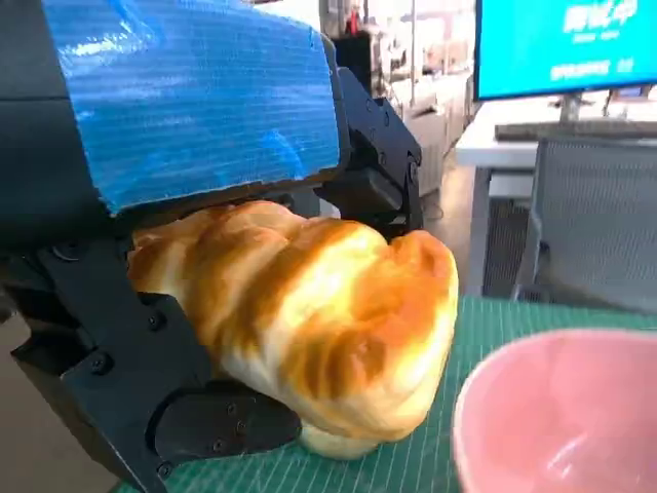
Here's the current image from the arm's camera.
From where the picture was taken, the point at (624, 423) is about 9.9 inches away.
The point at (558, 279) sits 39.8 inches from the camera.
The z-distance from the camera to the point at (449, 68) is 137.1 inches.
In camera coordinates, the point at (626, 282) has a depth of 35.5 inches.
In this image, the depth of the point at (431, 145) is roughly 117.1 inches.
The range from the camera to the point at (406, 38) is 125.5 inches.
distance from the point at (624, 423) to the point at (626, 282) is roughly 32.1 inches
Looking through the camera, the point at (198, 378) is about 3.4 inches away.
